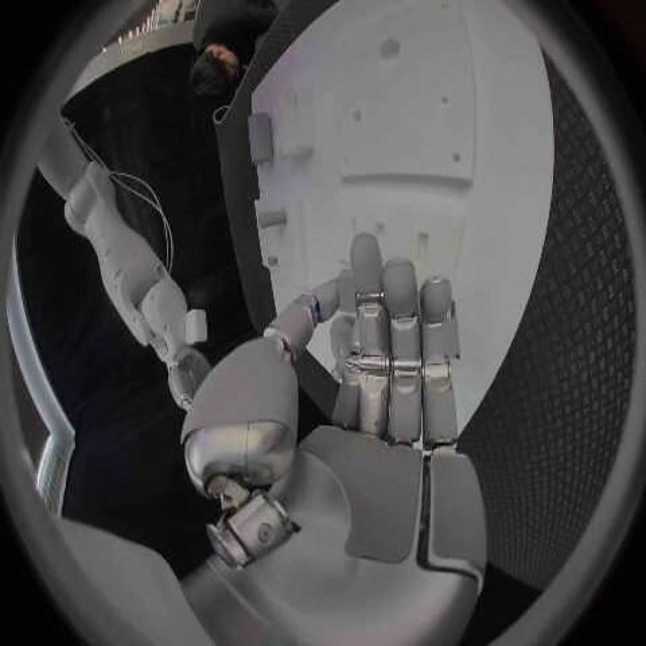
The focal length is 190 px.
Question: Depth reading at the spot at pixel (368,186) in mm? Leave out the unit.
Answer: 135

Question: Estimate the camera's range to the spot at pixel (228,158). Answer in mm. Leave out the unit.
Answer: 378

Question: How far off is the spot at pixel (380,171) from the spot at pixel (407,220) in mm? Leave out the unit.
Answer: 37

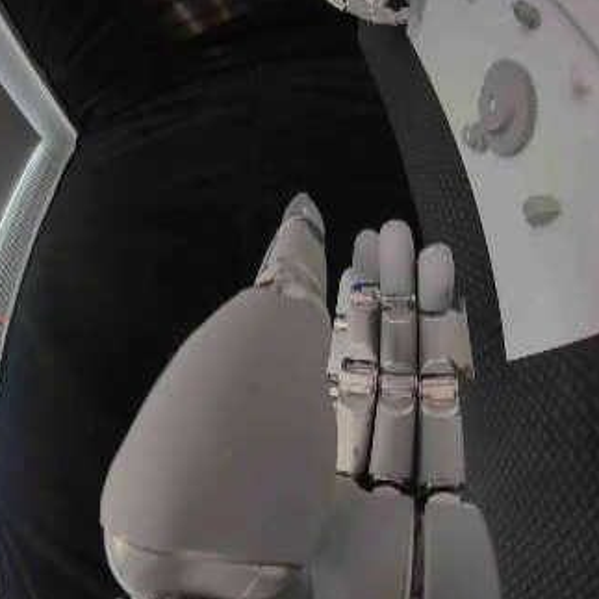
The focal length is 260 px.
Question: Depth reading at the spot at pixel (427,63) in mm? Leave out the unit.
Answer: 254

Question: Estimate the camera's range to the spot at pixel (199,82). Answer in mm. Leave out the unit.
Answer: 1079

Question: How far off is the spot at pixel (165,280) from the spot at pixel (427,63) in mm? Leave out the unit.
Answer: 787

